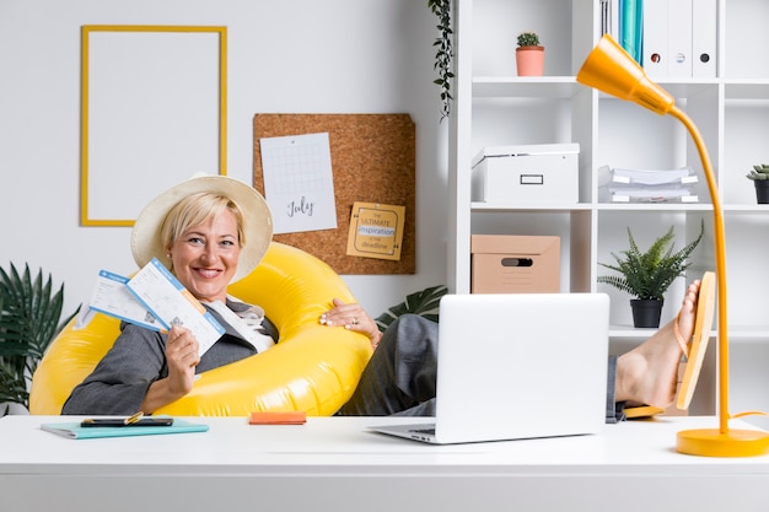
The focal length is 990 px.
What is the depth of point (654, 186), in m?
3.174
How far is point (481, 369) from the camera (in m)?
1.436
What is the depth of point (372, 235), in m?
3.482
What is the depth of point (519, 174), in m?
3.146
